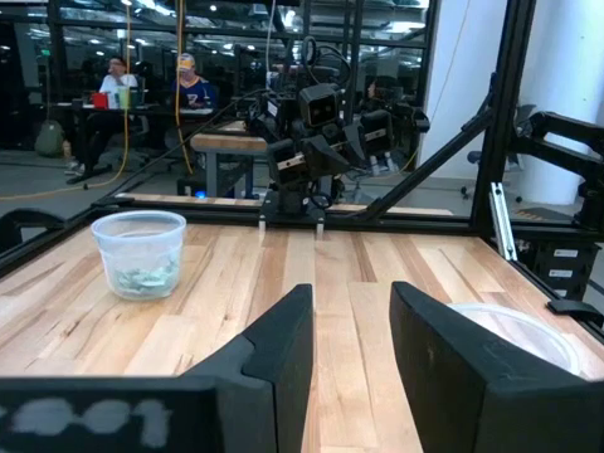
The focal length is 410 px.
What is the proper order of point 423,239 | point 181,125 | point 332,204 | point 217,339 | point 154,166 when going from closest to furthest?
point 217,339 < point 423,239 < point 332,204 < point 181,125 < point 154,166

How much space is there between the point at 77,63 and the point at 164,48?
3.091 feet

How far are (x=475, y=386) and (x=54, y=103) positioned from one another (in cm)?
479.2

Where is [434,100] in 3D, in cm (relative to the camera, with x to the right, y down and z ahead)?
(117.1, -111.3, 354.5)

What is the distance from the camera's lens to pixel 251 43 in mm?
3521

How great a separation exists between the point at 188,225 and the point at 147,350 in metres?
0.376

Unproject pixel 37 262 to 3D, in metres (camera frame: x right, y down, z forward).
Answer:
(-0.368, 0.050, 0.578)

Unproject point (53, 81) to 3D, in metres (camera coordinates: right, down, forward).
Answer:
(-2.371, -1.388, 3.972)

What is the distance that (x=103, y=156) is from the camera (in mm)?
3922

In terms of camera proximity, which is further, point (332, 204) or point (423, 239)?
point (332, 204)

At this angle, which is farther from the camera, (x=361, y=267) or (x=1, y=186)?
(x=1, y=186)

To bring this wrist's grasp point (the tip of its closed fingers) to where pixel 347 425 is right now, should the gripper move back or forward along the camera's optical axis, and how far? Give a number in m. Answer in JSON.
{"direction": "forward", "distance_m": 0.209}

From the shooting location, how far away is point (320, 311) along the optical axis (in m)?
0.483

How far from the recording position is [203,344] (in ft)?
1.354

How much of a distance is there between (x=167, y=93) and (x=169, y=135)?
0.371 m

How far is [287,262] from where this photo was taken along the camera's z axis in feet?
2.027

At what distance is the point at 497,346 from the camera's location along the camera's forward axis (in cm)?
6.9

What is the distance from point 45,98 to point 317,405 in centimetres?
473.2

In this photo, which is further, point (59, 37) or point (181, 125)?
point (59, 37)

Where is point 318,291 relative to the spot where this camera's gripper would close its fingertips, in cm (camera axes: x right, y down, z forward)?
(0.8, 6.5, 42.3)

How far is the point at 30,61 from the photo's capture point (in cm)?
401.6

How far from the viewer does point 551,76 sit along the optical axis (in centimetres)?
340.3

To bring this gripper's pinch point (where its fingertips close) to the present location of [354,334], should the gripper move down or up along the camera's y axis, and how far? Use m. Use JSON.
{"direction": "down", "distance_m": 0.097}

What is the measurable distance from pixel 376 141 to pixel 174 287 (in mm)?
352

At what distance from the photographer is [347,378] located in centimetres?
37.2

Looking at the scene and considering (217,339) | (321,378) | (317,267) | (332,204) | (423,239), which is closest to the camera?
(321,378)

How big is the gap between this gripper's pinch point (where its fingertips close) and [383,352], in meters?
0.326
